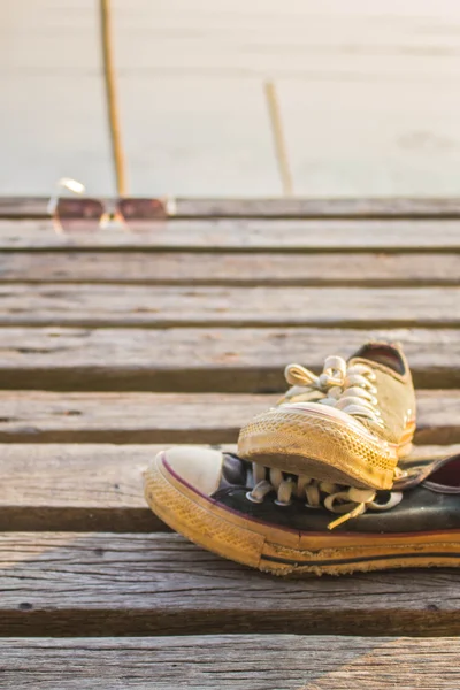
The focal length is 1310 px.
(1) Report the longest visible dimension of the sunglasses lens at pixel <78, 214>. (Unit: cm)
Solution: 5.8 cm.
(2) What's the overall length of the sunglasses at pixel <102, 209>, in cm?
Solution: 16.2 cm.
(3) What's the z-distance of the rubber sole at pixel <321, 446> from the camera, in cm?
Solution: 82.2 cm.
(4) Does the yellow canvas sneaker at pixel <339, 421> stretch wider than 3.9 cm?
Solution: Yes.
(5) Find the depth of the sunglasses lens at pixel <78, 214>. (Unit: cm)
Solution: 166.5 cm.
